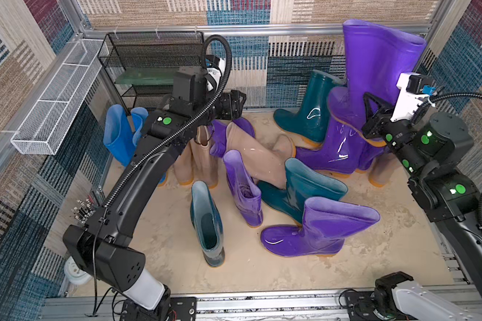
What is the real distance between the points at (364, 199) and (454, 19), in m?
0.645
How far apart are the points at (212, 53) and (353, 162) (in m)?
0.650
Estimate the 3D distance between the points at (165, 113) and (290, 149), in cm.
57.5
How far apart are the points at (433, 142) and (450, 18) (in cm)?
70.3
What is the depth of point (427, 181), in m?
0.475
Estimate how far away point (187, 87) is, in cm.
51.7
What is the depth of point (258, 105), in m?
1.261
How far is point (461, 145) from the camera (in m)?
0.415
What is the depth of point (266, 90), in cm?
120.0
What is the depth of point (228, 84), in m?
1.169
